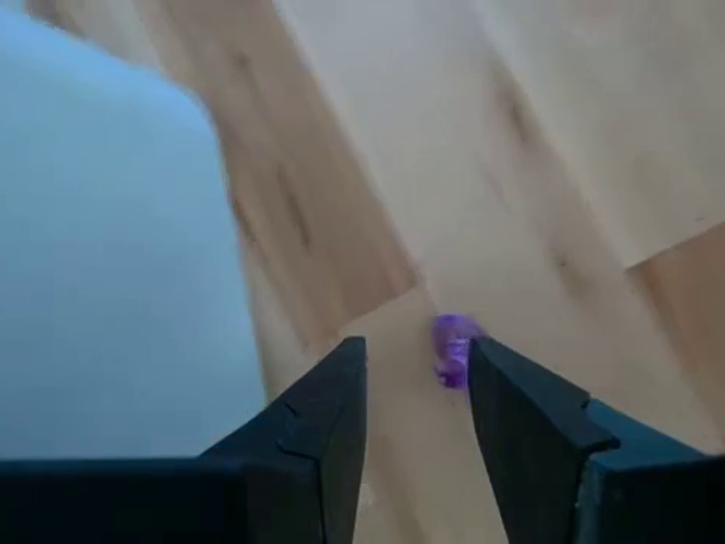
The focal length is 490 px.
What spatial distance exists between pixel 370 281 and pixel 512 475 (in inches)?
2.67

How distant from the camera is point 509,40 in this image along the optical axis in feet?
0.376

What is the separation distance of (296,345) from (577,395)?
0.089m

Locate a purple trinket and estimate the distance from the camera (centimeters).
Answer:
[452, 352], 12.7 centimeters

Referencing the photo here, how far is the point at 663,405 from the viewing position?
0.108 meters

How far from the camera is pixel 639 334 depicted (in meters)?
0.109

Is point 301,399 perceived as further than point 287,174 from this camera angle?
No

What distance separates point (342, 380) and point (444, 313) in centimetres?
5.3

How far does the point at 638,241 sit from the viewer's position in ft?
0.351

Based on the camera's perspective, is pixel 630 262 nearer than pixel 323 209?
Yes

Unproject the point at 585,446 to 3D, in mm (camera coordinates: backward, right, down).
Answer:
(-59, 28, 22)

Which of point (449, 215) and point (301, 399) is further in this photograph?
point (449, 215)

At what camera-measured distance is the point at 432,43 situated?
4.81 inches

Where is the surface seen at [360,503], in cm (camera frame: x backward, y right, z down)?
(-14.3, -0.1, 6.8)

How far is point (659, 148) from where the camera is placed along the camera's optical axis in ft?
0.340

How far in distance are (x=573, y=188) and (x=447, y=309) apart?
0.042m

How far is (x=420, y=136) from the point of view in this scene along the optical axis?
12.6 centimetres

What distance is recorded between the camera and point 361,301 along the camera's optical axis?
13.7 centimetres
